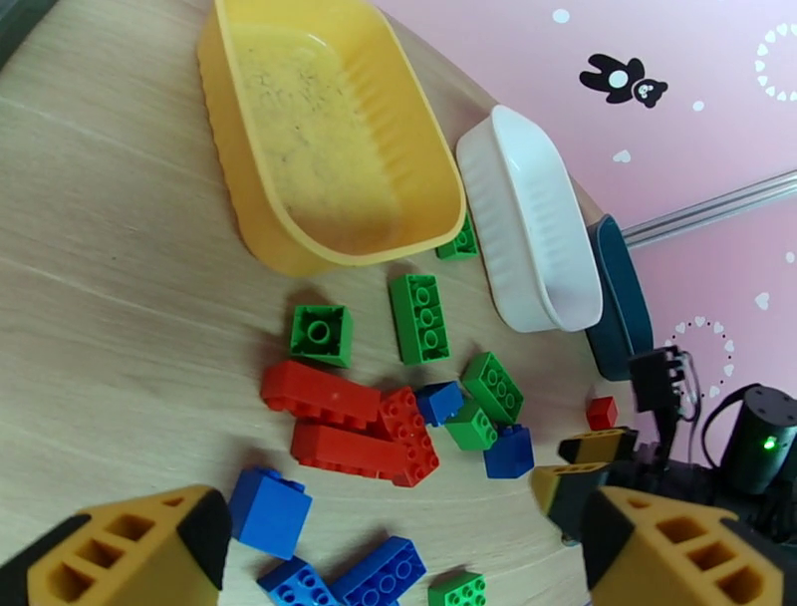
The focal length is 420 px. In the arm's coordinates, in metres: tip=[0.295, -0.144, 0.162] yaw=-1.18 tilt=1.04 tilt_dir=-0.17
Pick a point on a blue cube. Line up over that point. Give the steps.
Blue cube: at (269, 508)
Spot straight below the gripper: (213, 471)
Gap right in the image ≈ 0.020 m
Gap up in the image ≈ -0.016 m
Image right, in the arm's axes = (cos(yaw), sin(yaw)) = (cos(-1.18), sin(-1.18)) = (0.381, -0.925)
Image up, in the arm's axes = (-sin(yaw), cos(yaw)) = (0.925, 0.381)
Move = gap right × image right + gap up × image up = 0.020 × (0.381, -0.925) + (-0.016) × (0.925, 0.381) = (-0.007, -0.025) m
New position = tip + move = (0.295, -0.144) + (-0.007, -0.025) = (0.288, -0.169) m
Distance to move = √((-0.007)² + (-0.025)²) = 0.026 m
Lined up already (within 0.02 m)? 0.026 ≥ 0.02, so no
